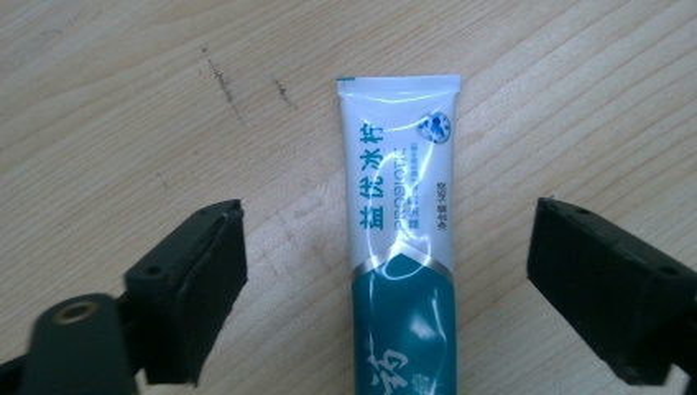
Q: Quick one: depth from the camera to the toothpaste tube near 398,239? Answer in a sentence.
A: Relative to the camera, the toothpaste tube near 398,239 sits at a depth of 4.9 in.
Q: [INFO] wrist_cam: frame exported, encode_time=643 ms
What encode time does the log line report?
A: The log line reports an encode time of 643 ms.
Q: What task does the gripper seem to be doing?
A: Apparently picking up or placing a tube
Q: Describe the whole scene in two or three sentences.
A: A white and teal tube with Chinese lettering lies on a light wood-grain surface. Two black gripper fingers reach in from the left and right, one on each side of it. A few dark scuff marks are visible on the surface.
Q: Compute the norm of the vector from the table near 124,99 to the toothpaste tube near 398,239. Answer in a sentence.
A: The direct distance between the table near 124,99 and the toothpaste tube near 398,239 works out to 5.5 in.
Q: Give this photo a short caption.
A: Toothpaste tube between gripper fingers
